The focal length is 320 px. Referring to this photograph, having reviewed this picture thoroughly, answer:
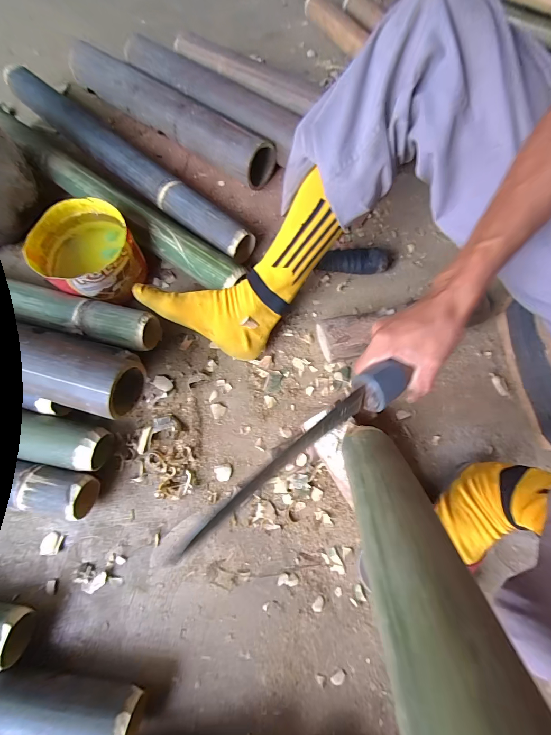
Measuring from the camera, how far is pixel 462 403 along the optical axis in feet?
1.64

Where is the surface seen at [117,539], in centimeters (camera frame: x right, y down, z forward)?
(-22.1, 23.9, 44.6)

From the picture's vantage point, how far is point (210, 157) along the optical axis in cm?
60.2

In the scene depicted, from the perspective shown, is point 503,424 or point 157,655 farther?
point 503,424

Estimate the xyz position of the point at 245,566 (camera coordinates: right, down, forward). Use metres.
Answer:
(-0.041, 0.273, 0.439)

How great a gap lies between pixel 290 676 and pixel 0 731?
31.0cm

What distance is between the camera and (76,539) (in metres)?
0.45

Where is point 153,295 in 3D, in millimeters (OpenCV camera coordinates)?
(-180, -105, 469)

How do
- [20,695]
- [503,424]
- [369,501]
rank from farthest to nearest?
[503,424], [20,695], [369,501]

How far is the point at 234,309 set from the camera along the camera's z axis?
1.582 ft

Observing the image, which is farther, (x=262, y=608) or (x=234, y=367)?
(x=234, y=367)

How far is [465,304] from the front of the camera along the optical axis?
0.29m

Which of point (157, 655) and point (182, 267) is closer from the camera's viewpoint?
point (157, 655)

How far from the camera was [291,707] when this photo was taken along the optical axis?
0.39 meters

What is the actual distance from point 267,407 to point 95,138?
23.57 inches

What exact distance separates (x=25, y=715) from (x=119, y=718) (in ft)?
0.32

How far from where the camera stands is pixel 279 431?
19.41 inches

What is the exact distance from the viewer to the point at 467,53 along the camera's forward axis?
314 mm

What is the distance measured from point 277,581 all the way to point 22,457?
1.275 feet

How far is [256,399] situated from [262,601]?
0.898ft

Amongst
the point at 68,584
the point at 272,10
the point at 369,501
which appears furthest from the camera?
the point at 272,10

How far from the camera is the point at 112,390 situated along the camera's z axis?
38.7 cm

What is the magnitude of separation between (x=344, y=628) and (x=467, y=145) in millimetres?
595
